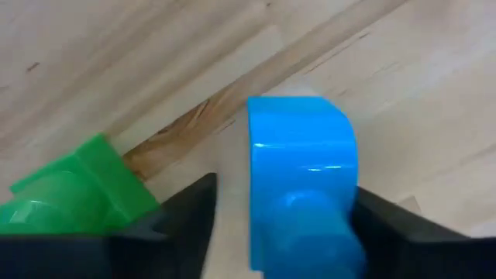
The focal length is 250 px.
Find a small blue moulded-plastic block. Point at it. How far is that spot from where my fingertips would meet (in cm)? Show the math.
Where the fingertips would meet: pixel (272, 185), depth ≈ 11.0 cm
Small blue moulded-plastic block: pixel (305, 245), depth ≈ 6.2 cm
Ahead = object depth − fingertip depth = 6.2 − 11.0 = -4.8 cm
Right of the fingertips ≈ 0.4 cm
Down from the fingertips ≈ 0.7 cm
Straight-line distance = √(ahead² + right² + down²) = √((-4.8)² + 0.4² + 0.7²) = 4.9 cm
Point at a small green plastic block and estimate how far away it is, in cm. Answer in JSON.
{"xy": [83, 196], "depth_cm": 8.6}
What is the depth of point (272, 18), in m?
0.088
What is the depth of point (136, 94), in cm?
9.7
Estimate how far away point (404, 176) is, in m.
0.119
